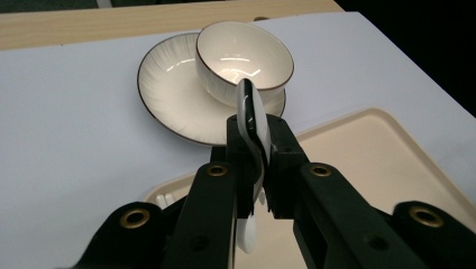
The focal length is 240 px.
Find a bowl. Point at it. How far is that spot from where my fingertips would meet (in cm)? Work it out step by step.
Where the fingertips would meet: at (258, 150), depth ≈ 11.4 cm
Bowl: at (241, 53), depth ≈ 32.3 cm
Ahead = object depth - fingertip depth = 32.3 - 11.4 = 20.9 cm
Right of the fingertips ≈ -0.4 cm
Down from the fingertips ≈ -11.6 cm
Distance = sqrt(ahead^2 + right^2 + down^2) = sqrt(20.9^2 + (-0.4)^2 + (-11.6)^2) = 23.9 cm
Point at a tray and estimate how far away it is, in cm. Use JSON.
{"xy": [363, 142], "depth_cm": 34.4}
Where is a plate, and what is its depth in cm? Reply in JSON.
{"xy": [184, 108], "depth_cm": 30.0}
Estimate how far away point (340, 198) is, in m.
0.063
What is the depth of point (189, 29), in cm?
42.2
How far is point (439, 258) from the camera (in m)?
0.050
